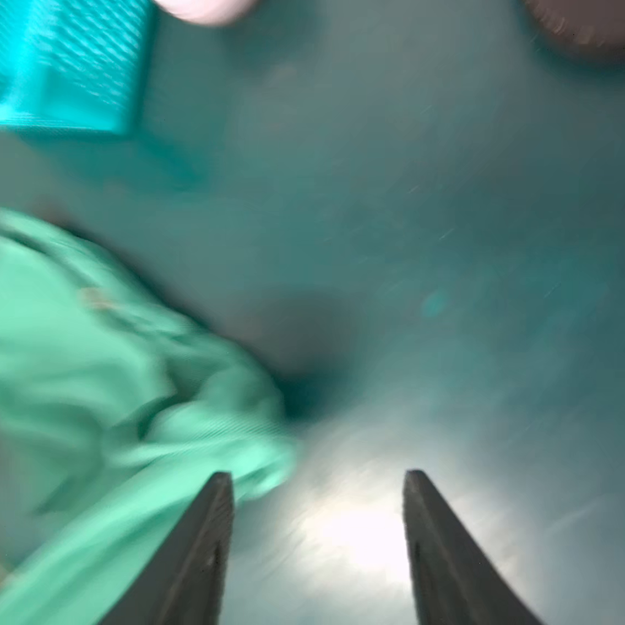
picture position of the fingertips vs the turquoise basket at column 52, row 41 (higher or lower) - lower
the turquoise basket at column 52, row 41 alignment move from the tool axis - 20.8 centimeters to the left, then 12.3 centimeters up
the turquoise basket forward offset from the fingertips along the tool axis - 29.3 centimeters
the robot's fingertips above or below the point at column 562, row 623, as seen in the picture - above
